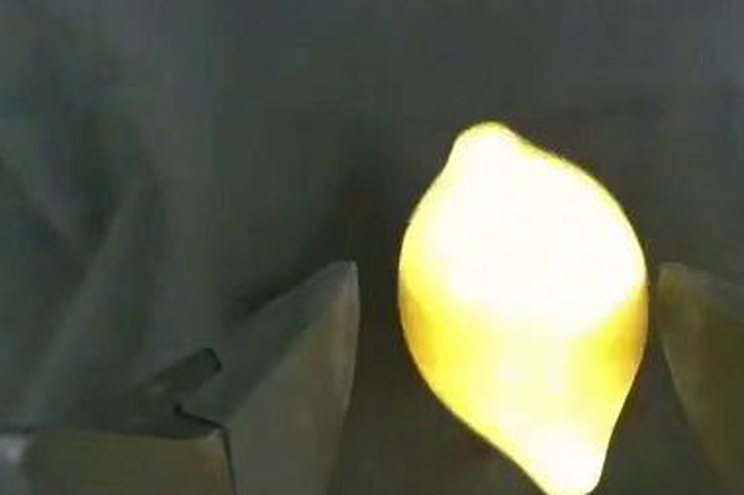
The yellow lemon-shaped produce less wide than 6 centimetres? Answer: yes
Camera distance of the yellow lemon-shaped produce? Answer: I'd estimate 10 centimetres.
